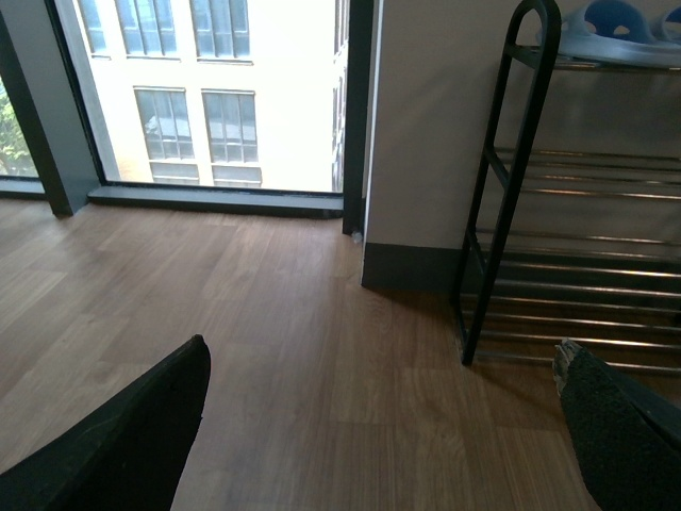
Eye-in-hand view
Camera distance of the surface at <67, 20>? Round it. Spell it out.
one hundred twenty centimetres
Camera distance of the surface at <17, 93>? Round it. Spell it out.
one hundred fifteen centimetres
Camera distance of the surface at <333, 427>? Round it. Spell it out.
sixty-four centimetres
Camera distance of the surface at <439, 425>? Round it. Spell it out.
sixty-five centimetres
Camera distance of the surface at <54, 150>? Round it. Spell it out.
one hundred twenty-four centimetres
